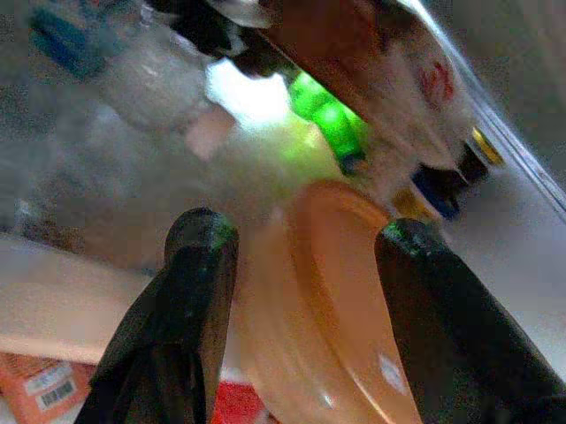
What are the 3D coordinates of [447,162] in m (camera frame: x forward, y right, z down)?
(0.295, 0.131, -0.039)

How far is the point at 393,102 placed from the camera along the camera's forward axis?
0.294 m

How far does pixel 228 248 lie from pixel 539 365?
0.207ft

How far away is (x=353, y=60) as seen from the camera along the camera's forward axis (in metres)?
0.285

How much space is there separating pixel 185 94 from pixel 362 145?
0.227 m

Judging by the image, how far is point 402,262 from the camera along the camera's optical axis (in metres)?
0.085

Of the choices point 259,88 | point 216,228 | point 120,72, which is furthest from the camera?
point 259,88

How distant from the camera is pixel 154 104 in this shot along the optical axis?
0.603 feet

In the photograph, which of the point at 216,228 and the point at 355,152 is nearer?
the point at 216,228

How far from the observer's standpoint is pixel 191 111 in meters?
0.190

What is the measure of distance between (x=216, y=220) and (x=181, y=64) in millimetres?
126

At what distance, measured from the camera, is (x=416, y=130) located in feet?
0.978

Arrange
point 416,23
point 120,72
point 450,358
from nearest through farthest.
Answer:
point 450,358 → point 120,72 → point 416,23

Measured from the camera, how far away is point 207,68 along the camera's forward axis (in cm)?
20.0

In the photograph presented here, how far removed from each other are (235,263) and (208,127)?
0.378 feet

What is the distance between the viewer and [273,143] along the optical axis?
1.186ft

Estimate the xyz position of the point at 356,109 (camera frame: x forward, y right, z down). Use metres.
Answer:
(0.300, 0.058, -0.084)

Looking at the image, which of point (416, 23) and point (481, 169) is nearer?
point (416, 23)

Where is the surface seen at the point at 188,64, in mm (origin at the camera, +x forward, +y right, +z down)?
(188, -52, -77)

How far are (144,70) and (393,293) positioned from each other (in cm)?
16.0

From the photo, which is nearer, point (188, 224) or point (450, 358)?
point (450, 358)

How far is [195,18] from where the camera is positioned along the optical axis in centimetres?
24.3
